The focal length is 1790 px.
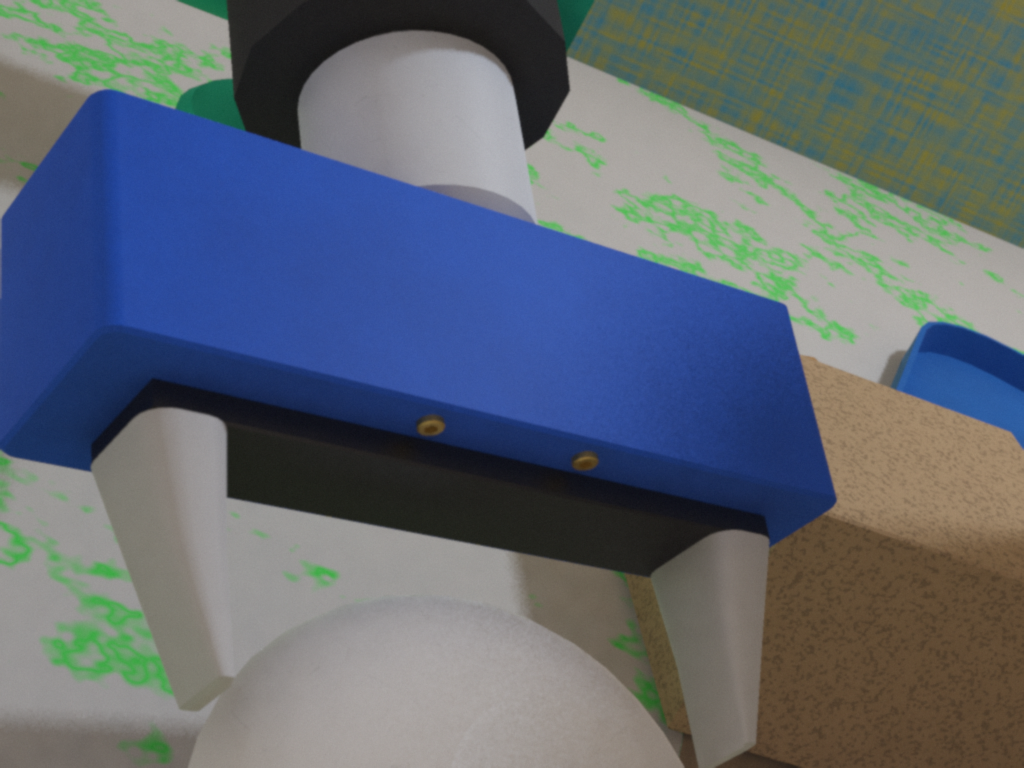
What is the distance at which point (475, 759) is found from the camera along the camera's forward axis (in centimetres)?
27.8

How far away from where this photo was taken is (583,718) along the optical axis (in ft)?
0.970

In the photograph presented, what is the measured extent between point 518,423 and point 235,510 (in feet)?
0.617

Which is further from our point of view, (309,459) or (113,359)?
(309,459)

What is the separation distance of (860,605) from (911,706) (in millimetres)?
39

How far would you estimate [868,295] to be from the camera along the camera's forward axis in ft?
2.962

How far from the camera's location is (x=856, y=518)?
0.454 metres

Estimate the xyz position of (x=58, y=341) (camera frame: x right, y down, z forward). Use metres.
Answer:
(-0.072, -0.007, 0.283)

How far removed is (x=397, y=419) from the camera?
30.5 centimetres

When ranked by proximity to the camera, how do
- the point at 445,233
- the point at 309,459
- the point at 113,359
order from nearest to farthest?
the point at 113,359 → the point at 309,459 → the point at 445,233

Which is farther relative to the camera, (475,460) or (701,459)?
(701,459)

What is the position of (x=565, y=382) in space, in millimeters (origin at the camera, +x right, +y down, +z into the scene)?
(10, 0, 325)

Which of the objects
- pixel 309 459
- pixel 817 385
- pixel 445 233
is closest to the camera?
pixel 309 459

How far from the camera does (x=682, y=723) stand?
0.477 metres

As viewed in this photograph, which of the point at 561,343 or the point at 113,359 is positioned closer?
the point at 113,359

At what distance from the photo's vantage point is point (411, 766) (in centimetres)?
27.3

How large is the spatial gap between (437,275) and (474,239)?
15 millimetres

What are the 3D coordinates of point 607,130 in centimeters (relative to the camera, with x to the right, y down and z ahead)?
(5.1, -13.6, 96.0)

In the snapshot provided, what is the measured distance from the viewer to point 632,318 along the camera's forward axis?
34.7 cm

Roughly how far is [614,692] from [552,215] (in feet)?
1.670

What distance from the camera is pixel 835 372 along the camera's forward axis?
1.779 ft

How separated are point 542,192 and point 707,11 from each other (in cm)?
28.1

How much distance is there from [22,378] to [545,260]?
101 mm
